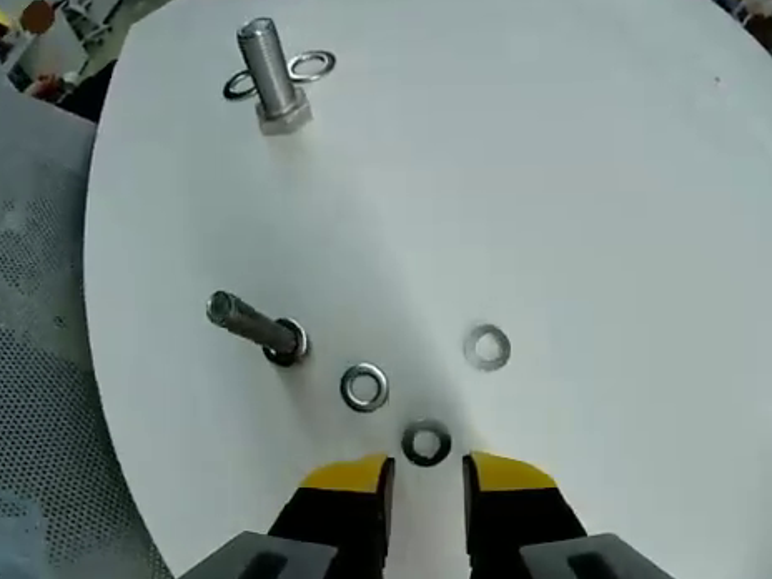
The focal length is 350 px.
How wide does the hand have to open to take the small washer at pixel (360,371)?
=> ~2.0 cm
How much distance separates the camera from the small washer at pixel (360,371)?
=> ~14.0 cm
